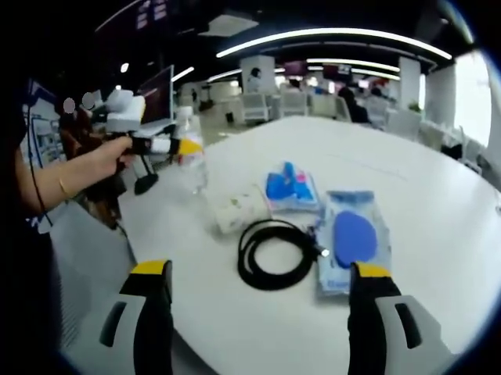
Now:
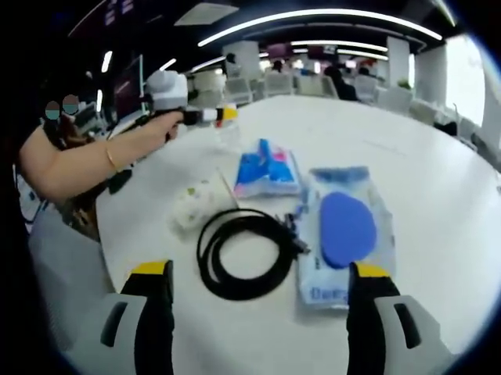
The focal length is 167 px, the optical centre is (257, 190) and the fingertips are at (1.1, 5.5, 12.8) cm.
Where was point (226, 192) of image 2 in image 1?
[264, 206]
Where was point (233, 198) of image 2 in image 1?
[269, 210]
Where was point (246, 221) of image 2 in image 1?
[276, 230]
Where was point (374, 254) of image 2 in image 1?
[375, 259]
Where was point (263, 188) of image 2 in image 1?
[289, 204]
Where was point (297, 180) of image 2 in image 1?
[316, 199]
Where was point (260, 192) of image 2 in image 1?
[286, 207]
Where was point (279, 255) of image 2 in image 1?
[303, 258]
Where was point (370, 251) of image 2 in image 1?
[371, 257]
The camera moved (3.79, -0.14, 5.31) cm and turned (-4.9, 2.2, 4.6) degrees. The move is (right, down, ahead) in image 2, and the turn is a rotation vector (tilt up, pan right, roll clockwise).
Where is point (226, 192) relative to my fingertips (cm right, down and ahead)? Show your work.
In image 1: (264, 206)
Lens distortion: small
With the camera's turn undone = (264, 206) rotated by (4.9, -2.2, -4.6) degrees = (258, 191)
Disparity in x = 258 - 226 = 32 px
Pixels from centre = 258 - 257 = 1 px
Depth = (focal length · move right - pixels from centre · move ahead) / disparity = (167 · 3.79 - 1 · 5.31) / 32 = (632.93 - 5.31) / 32 = 627.62 / 32 = 19.6 cm
Right of the camera = (x - centre x) · depth / focal length = (226 - 257) · 19.6 / 167 = -3.6 cm
Down from the camera = (y - centre y) · depth / focal length = (192 - 190) · 19.6 / 167 = 0.2 cm
Offset = (right, down, depth) - fingertips = (-3.6, 0.2, 19.6) - (1.1, 5.5, 12.8) = (-4.7, -5.3, 6.8) cm
Between the fingers? no
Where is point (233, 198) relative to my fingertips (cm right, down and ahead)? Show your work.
In image 1: (269, 210)
Lens distortion: small
With the camera's turn undone = (269, 210) rotated by (4.9, -2.2, -4.6) degrees = (263, 195)
Disparity in x = 263 - 233 = 30 px
Pixels from centre = 263 - 257 = 6 px
Depth = (focal length · move right - pixels from centre · move ahead) / disparity = (167 · 3.79 - 6 · 5.31) / 30 = (632.93 - 31.86) / 30 = 601.07 / 30 = 20.0 cm
Right of the camera = (x - centre x) · depth / focal length = (233 - 257) · 20.0 / 167 = -2.9 cm
Down from the camera = (y - centre y) · depth / focal length = (198 - 190) · 20.0 / 167 = 1.0 cm
Offset = (right, down, depth) - fingertips = (-2.9, 1.0, 20.0) - (1.1, 5.5, 12.8) = (-4.0, -4.5, 7.2) cm
Between the fingers? no
